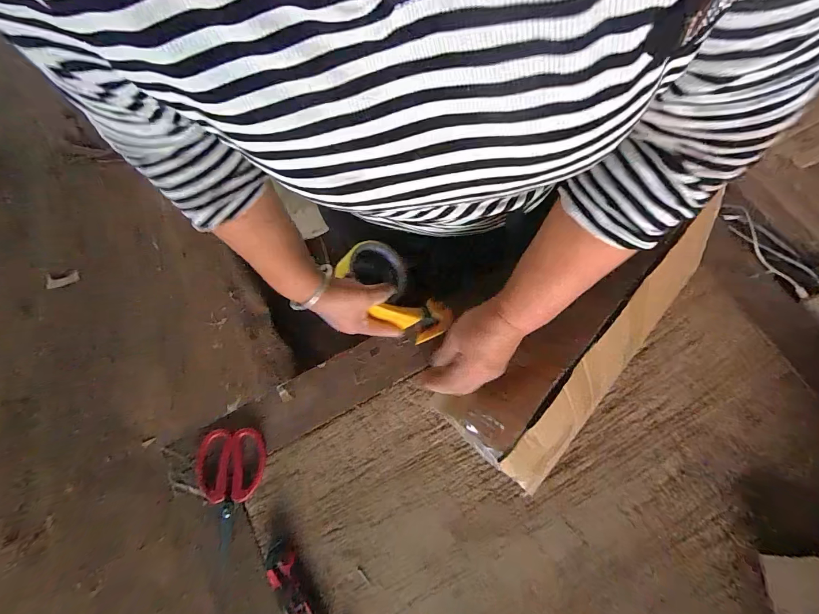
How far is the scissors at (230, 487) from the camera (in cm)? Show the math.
Edges: (267, 451), (219, 547)
Real span parallel to the image plane: about 15.7 cm
Apparent span = sqrt((267 - 219)^2 + (547 - 451)^2) = 107 px
Focal length: about 360 px
Depth = focal length * real span / apparent span = 360 * 15.7 / 107 = 52.8 cm
